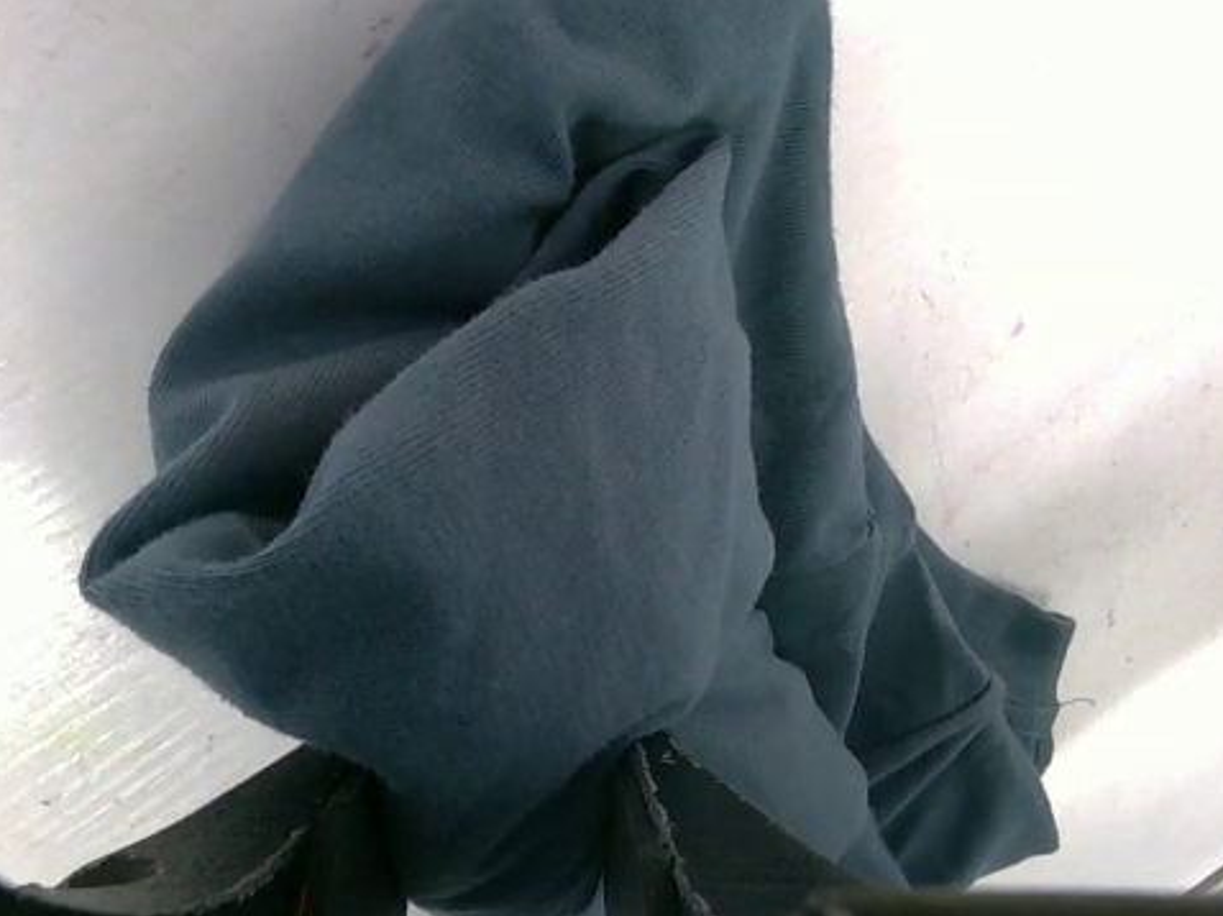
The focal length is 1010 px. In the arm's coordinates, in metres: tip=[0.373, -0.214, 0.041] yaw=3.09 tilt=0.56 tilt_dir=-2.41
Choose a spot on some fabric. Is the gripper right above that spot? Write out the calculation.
Fabric: pixel (523, 492)
Where the gripper would land: (516, 693)
Gap right in the image ≈ -0.005 m
Gap up in the image ≈ 0.041 m
Image right, in the arm's axes = (cos(yaw), sin(yaw)) = (cos(3.09), sin(3.09)) = (-0.999, 0.052)
Image up, in the arm's axes = (-sin(yaw), cos(yaw)) = (-0.052, -0.999)
Move = gap right × image right + gap up × image up = -0.005 × (-0.999, 0.052) + 0.041 × (-0.052, -0.999) = (0.003, -0.041) m
New position = tip + move = (0.373, -0.214) + (0.003, -0.041) = (0.376, -0.255) m
Distance to move = √(0.003² + (-0.041)²) = 0.041 m
Lined up (within 0.02 m)? 0.041 ≥ 0.02, so no
